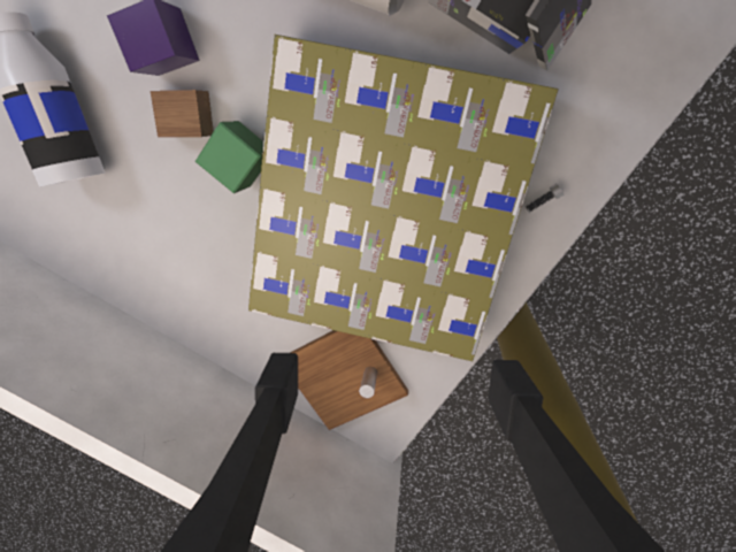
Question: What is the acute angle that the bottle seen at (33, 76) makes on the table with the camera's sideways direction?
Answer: Approximately 78°.

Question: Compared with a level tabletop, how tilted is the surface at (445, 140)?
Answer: Approximately 0°.

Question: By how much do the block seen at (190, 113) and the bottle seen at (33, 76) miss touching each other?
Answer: Approximately 0.07 meters.

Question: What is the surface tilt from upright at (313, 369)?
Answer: Approximately 90°.

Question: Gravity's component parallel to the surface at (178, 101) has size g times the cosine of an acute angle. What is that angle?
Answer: Approximately 90°.

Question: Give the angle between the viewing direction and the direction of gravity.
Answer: Approximately 21°.

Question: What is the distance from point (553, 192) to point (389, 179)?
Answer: Approximately 0.14 meters.

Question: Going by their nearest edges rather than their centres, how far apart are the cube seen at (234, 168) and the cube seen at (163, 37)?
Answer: Approximately 0.06 meters.

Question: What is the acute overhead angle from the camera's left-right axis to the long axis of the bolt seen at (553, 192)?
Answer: Approximately 36°.

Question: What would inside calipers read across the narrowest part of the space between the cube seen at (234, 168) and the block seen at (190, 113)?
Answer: Approximately 0.01 meters.

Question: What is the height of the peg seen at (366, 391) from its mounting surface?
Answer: Approximately 0.03 meters.

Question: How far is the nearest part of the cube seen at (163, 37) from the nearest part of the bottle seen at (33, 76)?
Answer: Approximately 0.07 meters.

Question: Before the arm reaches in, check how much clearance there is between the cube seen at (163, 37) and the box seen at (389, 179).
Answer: Approximately 0.08 meters.

